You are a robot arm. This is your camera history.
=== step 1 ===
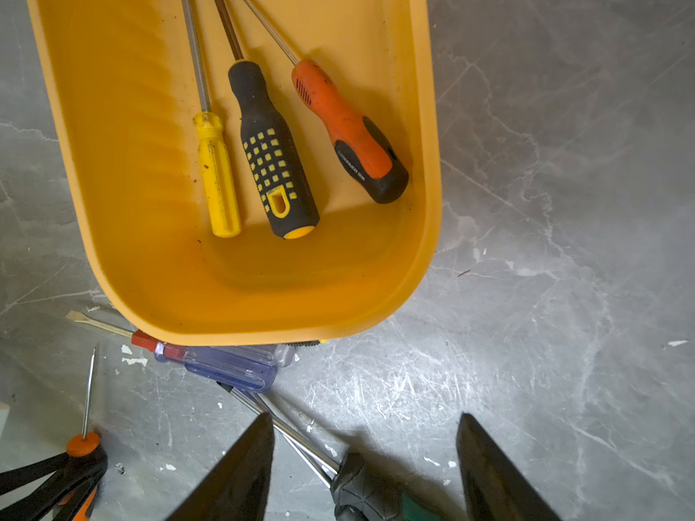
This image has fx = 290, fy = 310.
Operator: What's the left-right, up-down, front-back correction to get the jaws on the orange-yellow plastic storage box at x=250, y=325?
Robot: 0.051 metres left / 0.000 metres up / 0.049 metres forward.
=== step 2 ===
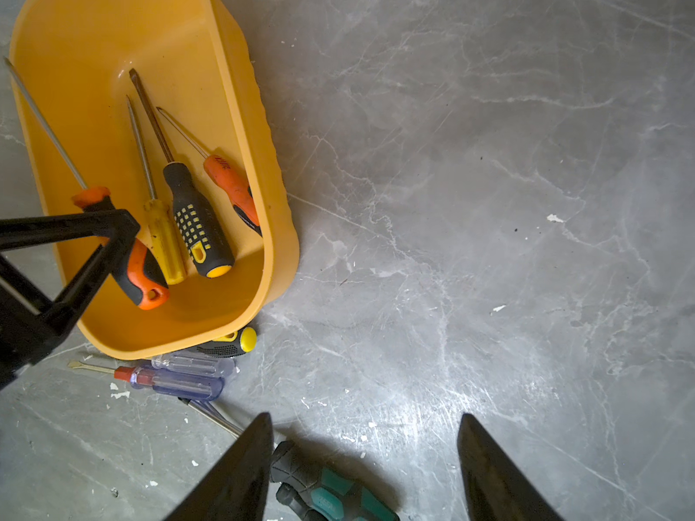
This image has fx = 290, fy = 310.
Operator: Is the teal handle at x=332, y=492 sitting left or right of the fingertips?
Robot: Left.
